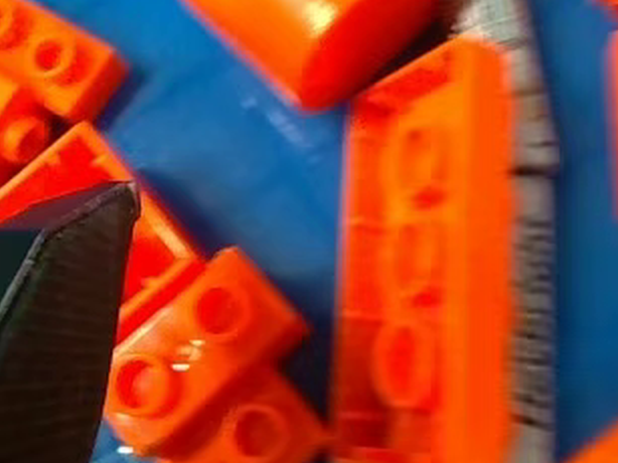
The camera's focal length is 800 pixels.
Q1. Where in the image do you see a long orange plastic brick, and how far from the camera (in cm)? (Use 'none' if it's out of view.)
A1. column 431, row 268, 12.0cm

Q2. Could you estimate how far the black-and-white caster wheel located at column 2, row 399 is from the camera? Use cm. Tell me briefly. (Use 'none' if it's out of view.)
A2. none

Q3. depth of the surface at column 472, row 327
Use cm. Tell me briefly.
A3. From where the picture was taken, the surface at column 472, row 327 is about 11.5cm away.

